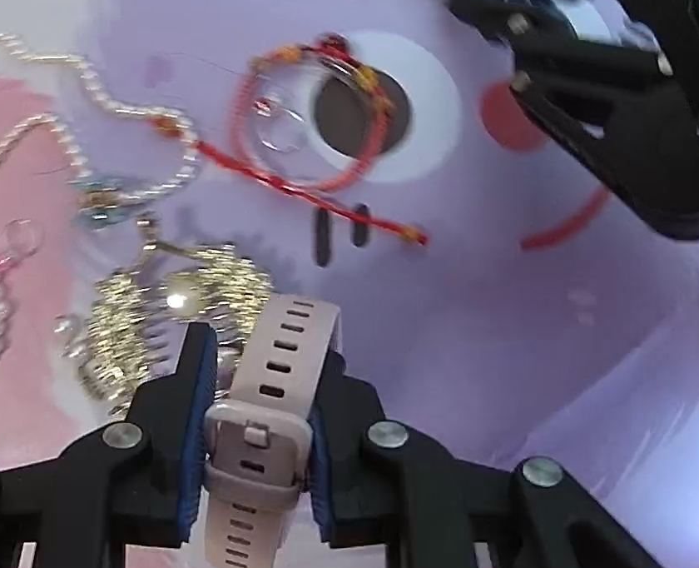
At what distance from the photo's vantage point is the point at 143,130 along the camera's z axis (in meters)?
0.186

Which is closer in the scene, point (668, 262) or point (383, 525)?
point (383, 525)

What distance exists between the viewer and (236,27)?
196mm

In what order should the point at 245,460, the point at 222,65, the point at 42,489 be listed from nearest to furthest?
the point at 42,489 → the point at 245,460 → the point at 222,65

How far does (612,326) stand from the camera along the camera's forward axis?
19.8 centimetres

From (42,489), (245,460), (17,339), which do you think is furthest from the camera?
(17,339)

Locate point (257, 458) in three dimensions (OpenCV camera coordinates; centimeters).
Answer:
(-1.5, 3.1, 8.6)

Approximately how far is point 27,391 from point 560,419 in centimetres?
21.1

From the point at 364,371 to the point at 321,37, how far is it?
0.437 ft

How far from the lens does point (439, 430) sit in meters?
0.186

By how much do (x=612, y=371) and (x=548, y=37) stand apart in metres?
0.134

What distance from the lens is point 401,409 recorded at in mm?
185

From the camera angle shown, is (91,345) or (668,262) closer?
(91,345)

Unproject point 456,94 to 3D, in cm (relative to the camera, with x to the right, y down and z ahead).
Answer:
(4.7, -7.7, 20.2)

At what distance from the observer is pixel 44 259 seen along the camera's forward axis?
0.577 feet

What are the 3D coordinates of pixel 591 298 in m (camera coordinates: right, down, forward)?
(0.102, 0.010, 0.198)

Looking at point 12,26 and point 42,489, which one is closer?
point 42,489

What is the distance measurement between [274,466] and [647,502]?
19.9 cm

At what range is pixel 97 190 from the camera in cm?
17.2

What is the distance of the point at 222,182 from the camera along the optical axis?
18.7 centimetres

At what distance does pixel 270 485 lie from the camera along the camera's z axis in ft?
0.290

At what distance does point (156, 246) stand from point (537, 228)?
15.0cm

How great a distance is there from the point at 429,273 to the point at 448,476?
12.5 cm
